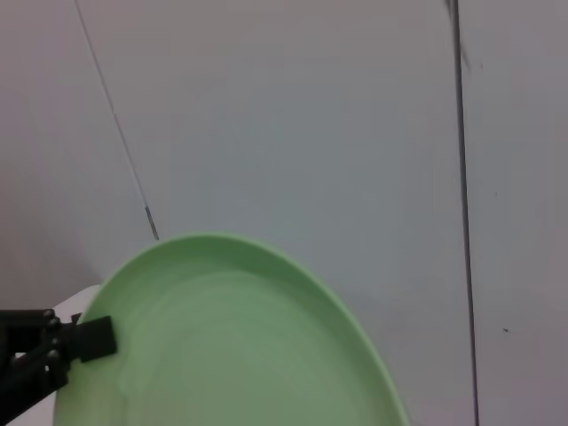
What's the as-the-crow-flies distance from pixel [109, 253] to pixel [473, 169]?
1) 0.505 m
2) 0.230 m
1) 0.505 m
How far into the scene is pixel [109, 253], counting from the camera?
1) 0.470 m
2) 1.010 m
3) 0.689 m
3) 0.689 m
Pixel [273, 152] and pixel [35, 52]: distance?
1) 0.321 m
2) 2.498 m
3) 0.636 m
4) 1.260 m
1) 0.321 m
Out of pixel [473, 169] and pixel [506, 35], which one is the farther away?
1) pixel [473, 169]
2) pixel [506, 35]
1) pixel [473, 169]
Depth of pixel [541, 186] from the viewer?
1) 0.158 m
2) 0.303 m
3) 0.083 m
2) 0.303 m
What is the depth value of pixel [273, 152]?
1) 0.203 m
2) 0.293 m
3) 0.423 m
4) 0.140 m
3) 0.423 m
